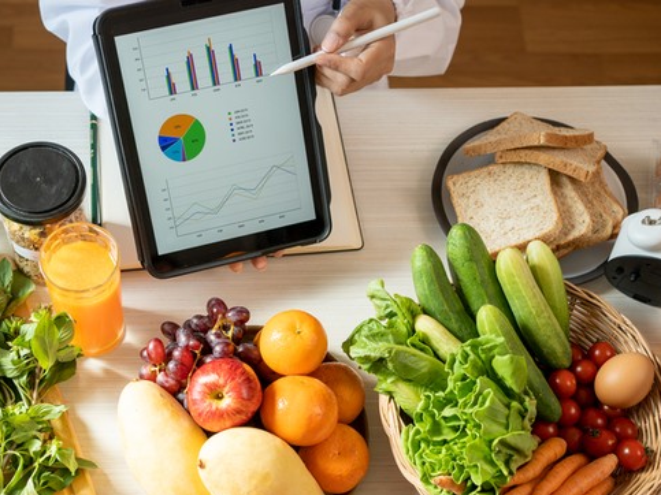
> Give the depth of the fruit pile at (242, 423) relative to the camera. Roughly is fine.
It's 1.2 m away.
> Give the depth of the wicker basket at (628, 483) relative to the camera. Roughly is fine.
It's 1.2 m away.
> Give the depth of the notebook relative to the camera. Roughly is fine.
It's 1.4 m away.
